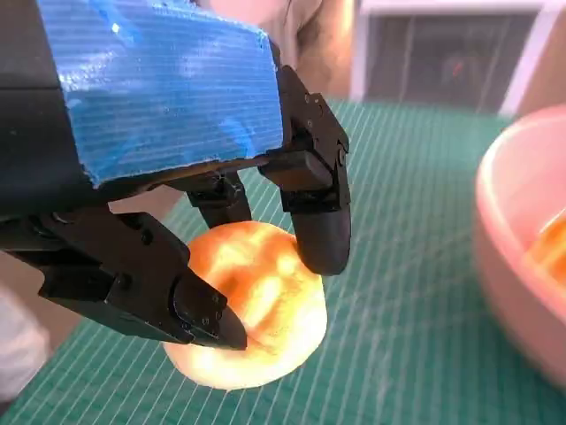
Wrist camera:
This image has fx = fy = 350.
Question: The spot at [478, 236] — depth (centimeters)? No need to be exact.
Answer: 17cm

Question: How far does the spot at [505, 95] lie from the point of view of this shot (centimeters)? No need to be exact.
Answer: 122cm

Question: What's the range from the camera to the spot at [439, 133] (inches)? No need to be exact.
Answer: 14in

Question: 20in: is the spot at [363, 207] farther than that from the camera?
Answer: no

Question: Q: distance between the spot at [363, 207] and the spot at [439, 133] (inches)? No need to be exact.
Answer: 6in

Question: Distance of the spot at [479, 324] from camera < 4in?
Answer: no

